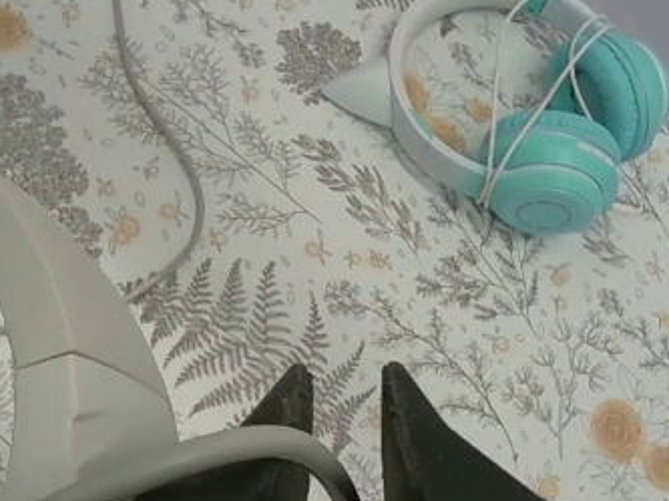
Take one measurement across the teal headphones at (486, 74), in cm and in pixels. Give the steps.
Physical size ≈ 16.9 cm
Endpoints: (403, 17), (618, 166)
Size in the image = sqrt((618 - 403)^2 + (166 - 17)^2) = 262 px
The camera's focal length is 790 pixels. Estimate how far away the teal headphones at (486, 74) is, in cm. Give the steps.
Distance = focal length * physical size / size in the image = 790 * 16.9 / 262 = 51.0 cm
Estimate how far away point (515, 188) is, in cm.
47.3
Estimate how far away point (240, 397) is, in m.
0.45
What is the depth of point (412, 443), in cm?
10.2
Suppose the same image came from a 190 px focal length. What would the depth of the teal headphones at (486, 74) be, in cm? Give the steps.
Distance = focal length * physical size / size in the image = 190 * 16.9 / 262 = 12.3 cm
